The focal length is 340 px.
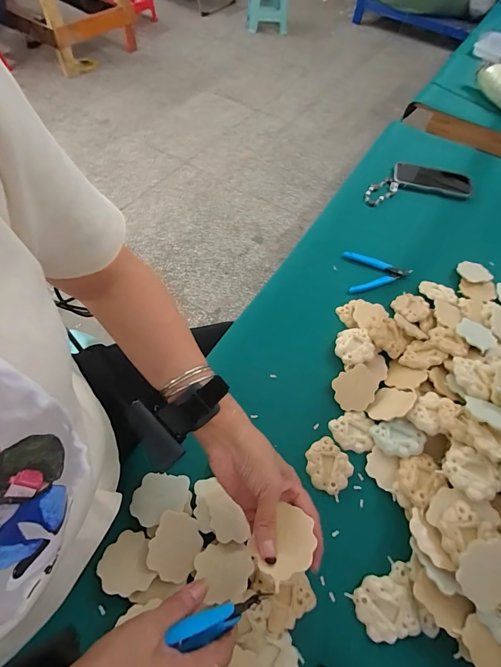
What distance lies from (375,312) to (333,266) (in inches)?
4.76

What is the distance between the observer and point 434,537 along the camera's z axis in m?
0.378

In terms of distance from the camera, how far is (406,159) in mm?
799

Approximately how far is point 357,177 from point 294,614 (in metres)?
0.783

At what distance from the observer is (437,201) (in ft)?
2.436

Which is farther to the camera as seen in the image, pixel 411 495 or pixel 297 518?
pixel 411 495

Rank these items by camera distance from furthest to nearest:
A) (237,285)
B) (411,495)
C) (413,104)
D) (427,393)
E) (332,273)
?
(237,285) > (413,104) > (332,273) > (427,393) > (411,495)

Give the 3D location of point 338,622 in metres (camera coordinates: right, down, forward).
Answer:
(0.094, 0.307, 0.361)

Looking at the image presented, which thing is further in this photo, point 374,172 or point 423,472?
point 374,172

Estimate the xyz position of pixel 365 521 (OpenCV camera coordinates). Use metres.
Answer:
(0.141, 0.230, 0.416)

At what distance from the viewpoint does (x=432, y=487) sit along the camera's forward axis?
0.408 m

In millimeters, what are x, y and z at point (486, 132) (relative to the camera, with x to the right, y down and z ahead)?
(657, -559, 946)

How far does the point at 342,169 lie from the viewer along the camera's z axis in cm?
198.8

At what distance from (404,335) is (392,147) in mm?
553

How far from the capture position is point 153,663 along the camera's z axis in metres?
0.233

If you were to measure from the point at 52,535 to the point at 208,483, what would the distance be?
0.220 m

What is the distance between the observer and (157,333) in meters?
0.328

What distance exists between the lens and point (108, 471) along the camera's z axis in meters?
0.347

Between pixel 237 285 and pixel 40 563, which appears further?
pixel 237 285

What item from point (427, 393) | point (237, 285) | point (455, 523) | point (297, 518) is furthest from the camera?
point (237, 285)

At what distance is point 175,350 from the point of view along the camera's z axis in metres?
0.330

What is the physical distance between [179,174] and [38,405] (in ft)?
6.509

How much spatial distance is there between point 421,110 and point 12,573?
4.247ft
